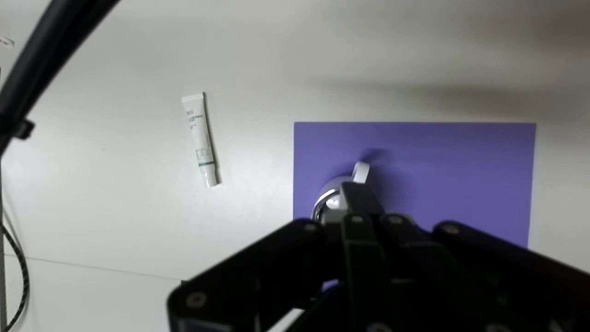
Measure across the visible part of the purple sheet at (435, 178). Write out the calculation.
Real size ~ 32.8 cm
Endpoints: (293, 169), (531, 185)
Apparent size = sqrt((531 - 293)**2 + (185 - 169)**2) = 239 px
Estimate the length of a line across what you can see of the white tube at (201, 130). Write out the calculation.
Real size ~ 14.0 cm
Endpoints: (192, 95), (215, 185)
Apparent size = sqrt((215 - 192)**2 + (185 - 95)**2) = 93 px
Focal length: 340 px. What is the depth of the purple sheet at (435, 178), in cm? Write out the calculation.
Depth = focal length * real size / apparent size = 340 * 32.8 / 239 = 46.7 cm
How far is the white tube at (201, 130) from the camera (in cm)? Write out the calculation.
Depth = focal length * real size / apparent size = 340 * 14.0 / 93 = 51.2 cm
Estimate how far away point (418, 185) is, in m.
0.482
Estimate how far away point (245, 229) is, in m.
0.528
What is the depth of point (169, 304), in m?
0.083
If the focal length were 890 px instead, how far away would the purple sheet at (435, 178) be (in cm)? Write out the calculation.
Depth = focal length * real size / apparent size = 890 * 32.8 / 239 = 122.1 cm
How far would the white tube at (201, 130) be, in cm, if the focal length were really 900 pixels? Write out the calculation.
Depth = focal length * real size / apparent size = 900 * 14.0 / 93 = 135.5 cm
